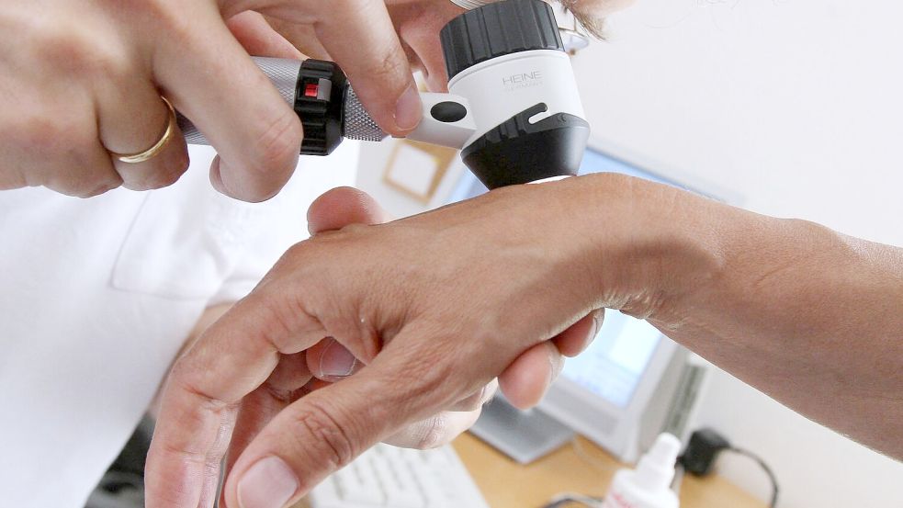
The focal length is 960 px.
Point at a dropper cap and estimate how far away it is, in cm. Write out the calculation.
Pixel: (659, 463)
Opposite edges: (646, 488), (672, 435)
Size in pixels = √((672 - 646)² + (488 - 435)²) = 59 px
Actual size ≈ 3.7 cm
Depth = focal length × actual size / size in pixels = 960 × 3.7 / 59 = 60.2 cm
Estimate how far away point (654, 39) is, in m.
0.804
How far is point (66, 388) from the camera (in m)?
0.578
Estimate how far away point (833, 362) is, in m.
0.449
